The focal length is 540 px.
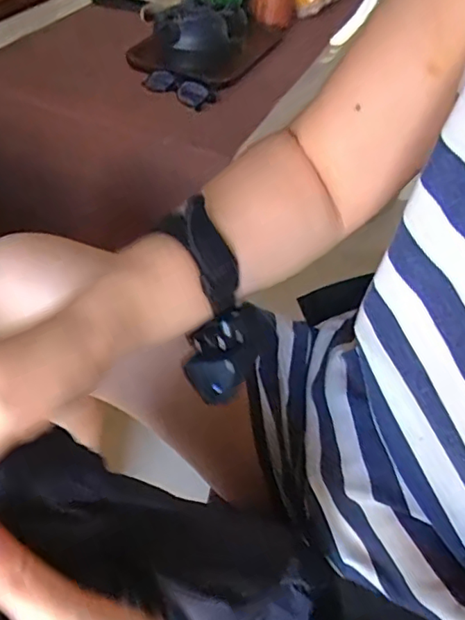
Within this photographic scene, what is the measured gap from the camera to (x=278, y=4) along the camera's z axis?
113.1cm

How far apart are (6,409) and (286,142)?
0.834 ft

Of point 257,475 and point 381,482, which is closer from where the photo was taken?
point 381,482

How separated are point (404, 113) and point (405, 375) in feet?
0.463

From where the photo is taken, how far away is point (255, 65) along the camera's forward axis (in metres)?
1.002

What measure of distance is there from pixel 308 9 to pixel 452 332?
3.548 feet

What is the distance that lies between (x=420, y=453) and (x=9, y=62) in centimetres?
95.2

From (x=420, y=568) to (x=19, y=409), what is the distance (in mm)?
264

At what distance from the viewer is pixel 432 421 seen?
0.305m

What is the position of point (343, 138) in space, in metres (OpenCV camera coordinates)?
(0.062, -0.096, 0.337)

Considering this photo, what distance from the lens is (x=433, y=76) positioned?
29.2 cm

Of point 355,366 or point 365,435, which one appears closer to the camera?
point 365,435

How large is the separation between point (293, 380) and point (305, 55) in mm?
806

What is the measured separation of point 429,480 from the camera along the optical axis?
31.3 centimetres

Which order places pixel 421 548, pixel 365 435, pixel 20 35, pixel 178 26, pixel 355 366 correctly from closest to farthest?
pixel 421 548 → pixel 365 435 → pixel 355 366 → pixel 178 26 → pixel 20 35

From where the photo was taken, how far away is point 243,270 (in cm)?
32.7

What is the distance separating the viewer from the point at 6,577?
177 millimetres

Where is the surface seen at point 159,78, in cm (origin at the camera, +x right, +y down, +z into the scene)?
(-12.1, -36.2, 90.9)

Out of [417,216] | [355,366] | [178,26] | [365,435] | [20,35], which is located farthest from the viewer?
[20,35]

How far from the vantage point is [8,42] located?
3.265 ft

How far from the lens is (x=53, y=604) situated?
0.182 metres

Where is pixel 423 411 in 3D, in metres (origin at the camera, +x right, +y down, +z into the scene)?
(0.106, 0.058, 0.311)

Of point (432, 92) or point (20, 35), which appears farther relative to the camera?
point (20, 35)
